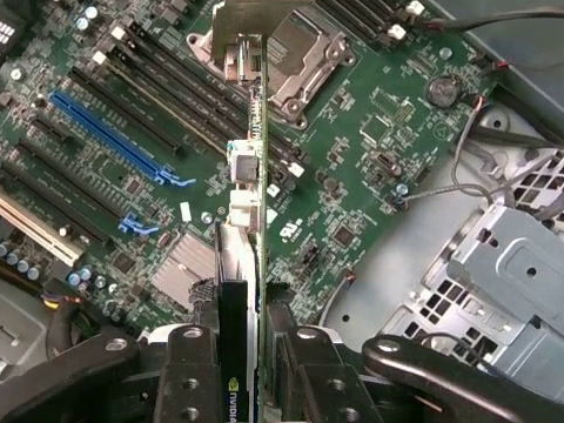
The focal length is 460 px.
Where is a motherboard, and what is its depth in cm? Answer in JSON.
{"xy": [88, 172], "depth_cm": 32.3}
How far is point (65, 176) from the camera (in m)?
0.320
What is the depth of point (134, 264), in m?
0.327
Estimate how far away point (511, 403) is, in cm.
8.3
